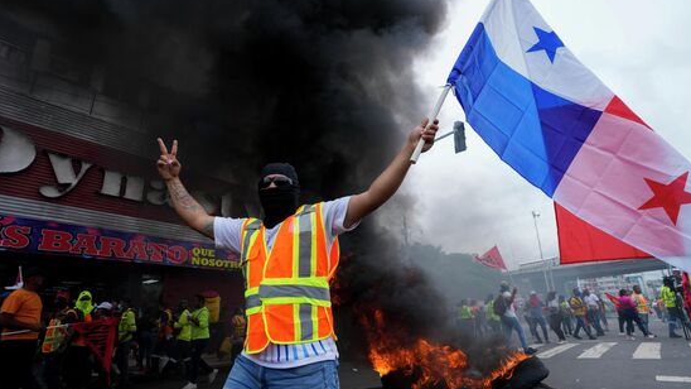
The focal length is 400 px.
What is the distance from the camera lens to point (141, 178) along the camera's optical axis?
11.2 metres

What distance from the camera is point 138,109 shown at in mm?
10594

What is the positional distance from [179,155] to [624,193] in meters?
9.97

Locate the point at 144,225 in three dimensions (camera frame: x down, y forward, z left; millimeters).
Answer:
(867, 10991, 5646)

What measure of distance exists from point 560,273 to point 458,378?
51.9 m

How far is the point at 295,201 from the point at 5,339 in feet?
15.6

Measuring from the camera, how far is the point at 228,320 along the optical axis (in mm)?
12465

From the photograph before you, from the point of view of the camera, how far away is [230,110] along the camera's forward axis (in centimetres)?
912

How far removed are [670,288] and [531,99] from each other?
1057 centimetres

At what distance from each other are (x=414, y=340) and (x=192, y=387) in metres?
4.12

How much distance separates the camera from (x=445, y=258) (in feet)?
185

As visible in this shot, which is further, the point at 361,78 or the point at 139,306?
the point at 139,306

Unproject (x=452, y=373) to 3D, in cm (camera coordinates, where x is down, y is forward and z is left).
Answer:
(164, 367, -97)

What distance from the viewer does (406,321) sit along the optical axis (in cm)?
503

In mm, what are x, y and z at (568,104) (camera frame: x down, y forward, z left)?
(-714, 3204, -1761)

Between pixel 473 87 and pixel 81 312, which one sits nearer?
pixel 473 87

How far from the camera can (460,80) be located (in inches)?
145

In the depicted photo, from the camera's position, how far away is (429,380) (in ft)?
11.7

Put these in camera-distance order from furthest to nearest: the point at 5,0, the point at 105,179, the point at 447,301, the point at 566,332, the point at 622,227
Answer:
the point at 566,332 → the point at 105,179 → the point at 5,0 → the point at 447,301 → the point at 622,227

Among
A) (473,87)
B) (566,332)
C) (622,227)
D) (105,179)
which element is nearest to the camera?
(622,227)

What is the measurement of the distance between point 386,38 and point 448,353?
736cm

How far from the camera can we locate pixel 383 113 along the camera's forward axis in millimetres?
8808

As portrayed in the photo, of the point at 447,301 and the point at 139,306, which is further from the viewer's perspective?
the point at 139,306
